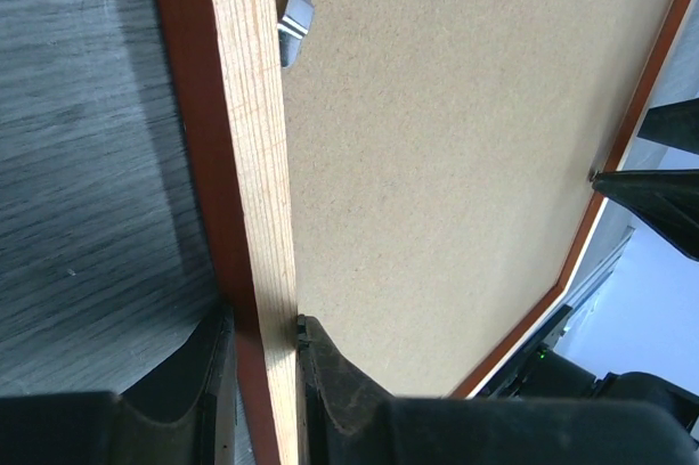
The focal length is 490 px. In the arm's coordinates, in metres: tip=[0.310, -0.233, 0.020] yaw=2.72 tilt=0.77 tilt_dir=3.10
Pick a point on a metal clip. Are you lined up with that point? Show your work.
Metal clip: at (297, 17)
Where the gripper would land if it went straight down: (267, 321)
Gap right in the picture ~ 0.012 m
Gap up in the picture ~ 0.082 m
Picture right, in the arm's axes = (cos(yaw), sin(yaw)) = (cos(2.72), sin(2.72)) = (-0.912, 0.409)
Picture up, in the arm's axes = (-sin(yaw), cos(yaw)) = (-0.409, -0.912)
Move = gap right * picture right + gap up * picture up = 0.012 * (-0.912, 0.409) + 0.082 * (-0.409, -0.912) = (-0.044, -0.070) m
Target = tip + move = (0.310, -0.233) + (-0.044, -0.070) = (0.266, -0.303) m
Length of the move = sqrt((-0.044)**2 + (-0.070)**2) = 0.083 m
Lined up (within 0.02 m)? 0.083 >= 0.02, so no
